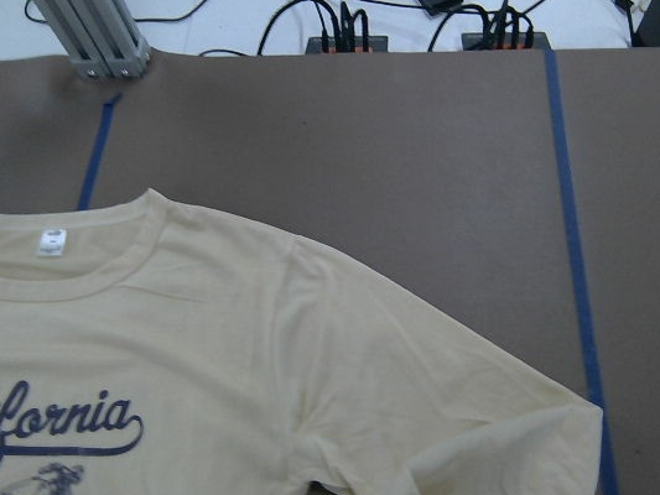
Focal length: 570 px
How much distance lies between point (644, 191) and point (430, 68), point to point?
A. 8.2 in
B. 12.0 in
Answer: A
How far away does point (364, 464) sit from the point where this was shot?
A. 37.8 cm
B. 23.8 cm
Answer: A
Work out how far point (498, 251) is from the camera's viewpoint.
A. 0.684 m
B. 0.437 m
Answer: B
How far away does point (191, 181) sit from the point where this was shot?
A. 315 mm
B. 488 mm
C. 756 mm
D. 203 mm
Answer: B
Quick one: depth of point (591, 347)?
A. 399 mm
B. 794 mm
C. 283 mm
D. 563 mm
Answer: A
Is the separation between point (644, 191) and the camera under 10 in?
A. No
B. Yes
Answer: A
